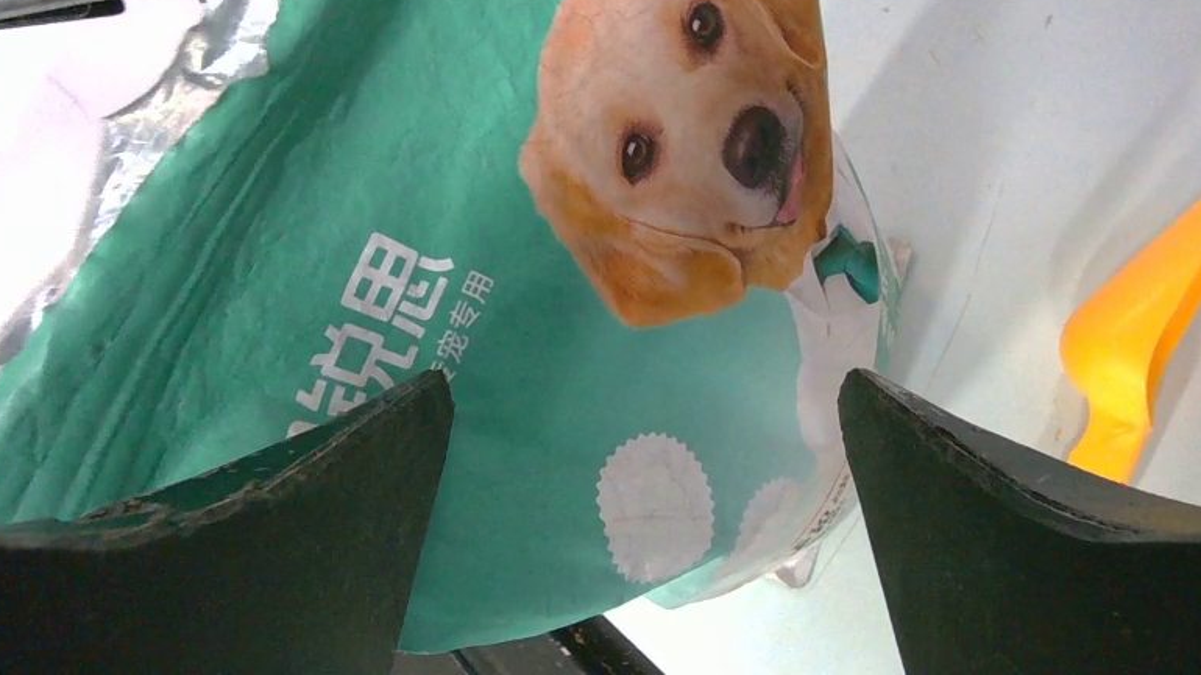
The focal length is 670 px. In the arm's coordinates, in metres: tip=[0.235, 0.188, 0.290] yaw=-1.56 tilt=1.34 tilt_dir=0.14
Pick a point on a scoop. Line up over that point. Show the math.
Scoop: pixel (1125, 328)
Spot straight below the gripper: (697, 411)
Offset right in the picture ~ 0.127 m
Offset up in the picture ~ 0.068 m
Picture right, in the arm's axes = (cos(yaw), sin(yaw)) = (cos(-1.56), sin(-1.56)) = (0.011, -1.000)
Picture up, in the arm's axes = (-sin(yaw), cos(yaw)) = (1.000, 0.011)
Move = offset right * picture right + offset up * picture up = 0.127 * (0.011, -1.000) + 0.068 * (1.000, 0.011) = (0.069, -0.126) m
Target = tip + move = (0.235, 0.188) + (0.069, -0.126) = (0.304, 0.062) m
Length of the move = sqrt(0.069**2 + (-0.126)**2) = 0.144 m
Lined up before moving (within 0.02 m)? 0.144 >= 0.02, so no
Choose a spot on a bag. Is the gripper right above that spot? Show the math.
Bag: pixel (518, 192)
Spot straight below the gripper: (697, 411)
Offset right in the picture ~ -0.015 m
Offset up in the picture ~ 0.036 m
Picture right, in the arm's axes = (cos(yaw), sin(yaw)) = (cos(-1.56), sin(-1.56)) = (0.011, -1.000)
Picture up, in the arm's axes = (-sin(yaw), cos(yaw)) = (1.000, 0.011)
Move = offset right * picture right + offset up * picture up = -0.015 * (0.011, -1.000) + 0.036 * (1.000, 0.011) = (0.036, 0.015) m
Target = tip + move = (0.235, 0.188) + (0.036, 0.015) = (0.271, 0.203) m
Length of the move = sqrt(0.036**2 + 0.015**2) = 0.039 m
Lined up (within 0.02 m)? 0.039 >= 0.02, so no
